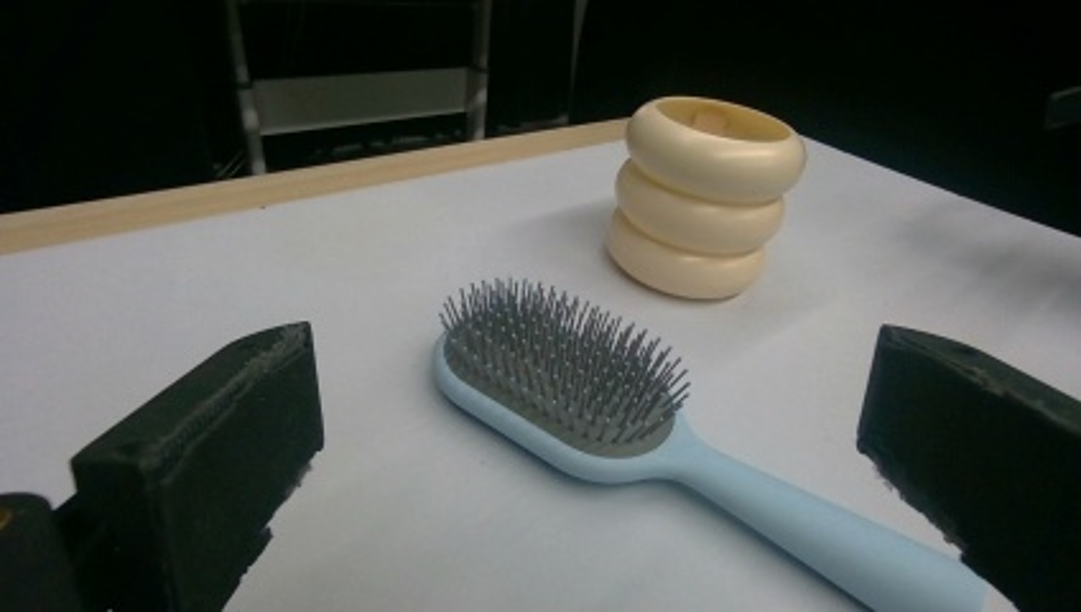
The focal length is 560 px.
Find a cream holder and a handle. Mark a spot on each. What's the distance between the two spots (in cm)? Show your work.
Cream holder: pixel (710, 172), depth ≈ 29.0 cm
Handle: pixel (891, 572), depth ≈ 18.6 cm
Offset across the image ≈ 16.3 cm
Depth offset = 29.0 - 18.6 = 10.4 cm
Total distance = sqrt(offset across the image^2 + depth offset^2) = sqrt(16.3^2 + 10.4^2) = 19.3 cm
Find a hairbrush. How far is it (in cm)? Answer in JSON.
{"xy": [554, 371], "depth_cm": 23.4}
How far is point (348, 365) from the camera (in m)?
0.261
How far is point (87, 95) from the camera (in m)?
1.175
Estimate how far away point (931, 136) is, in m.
0.648
